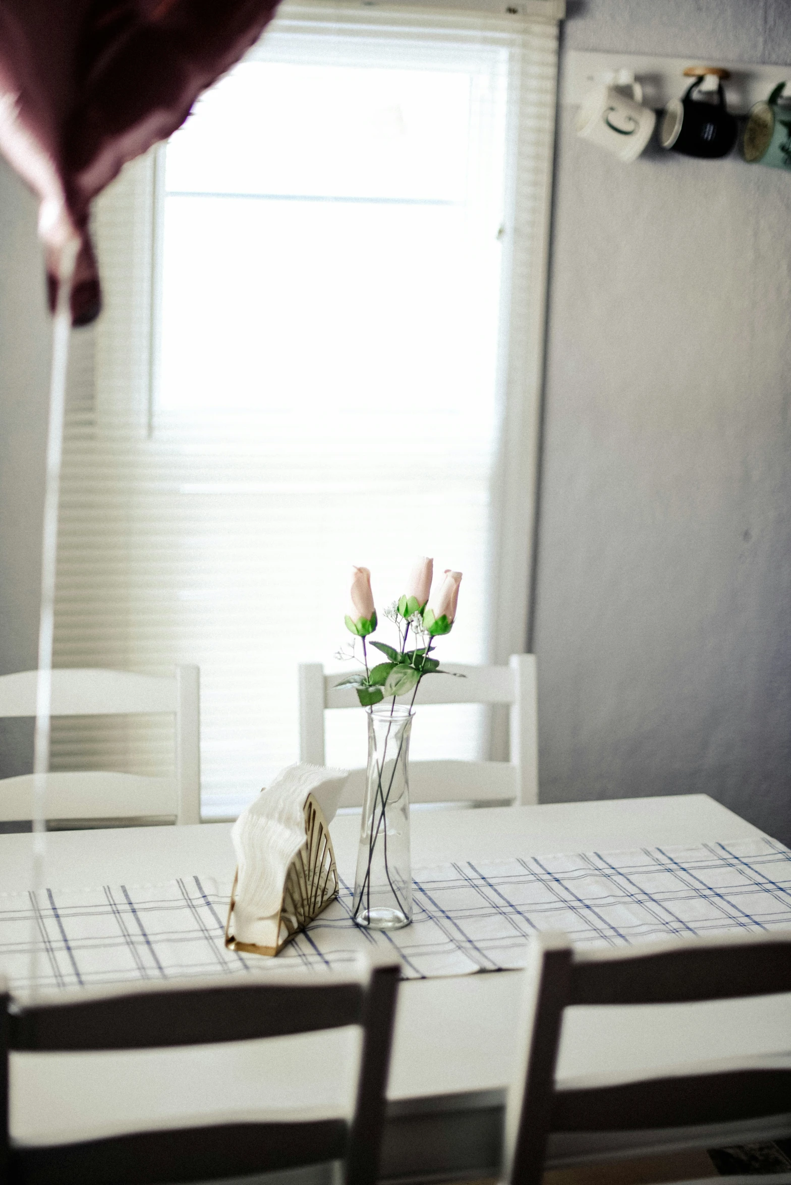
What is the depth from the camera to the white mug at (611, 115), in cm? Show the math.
Edges: (632, 72), (594, 143)
Physical span parallel to the image plane: about 16.8 cm
Span in the image = sqrt((632 - 594)^2 + (143 - 72)^2) = 81 px
Focal length: about 1180 px
Distance from the camera = focal length * physical span / span in the image = 1180 * 16.8 / 81 = 244.7 cm
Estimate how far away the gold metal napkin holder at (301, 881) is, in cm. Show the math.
Edges: (330, 838), (225, 945)
Physical span parallel to the image plane: about 16.0 cm
Span in the image = sqrt((330 - 225)^2 + (945 - 838)^2) = 150 px
Distance from the camera = focal length * physical span / span in the image = 1180 * 16.0 / 150 = 125.9 cm
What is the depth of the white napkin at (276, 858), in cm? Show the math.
Edges: (291, 766), (273, 954)
Physical span parallel to the image plane: about 19.4 cm
Span in the image = sqrt((291 - 273)^2 + (954 - 766)^2) = 189 px
Distance from the camera = focal length * physical span / span in the image = 1180 * 19.4 / 189 = 121.1 cm
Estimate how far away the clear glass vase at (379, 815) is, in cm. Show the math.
Edges: (382, 702), (382, 929)
Physical span parallel to the image plane: about 24.8 cm
Span in the image = 929 - 702 = 227 px
Distance from the camera = focal length * physical span / span in the image = 1180 * 24.8 / 227 = 128.9 cm
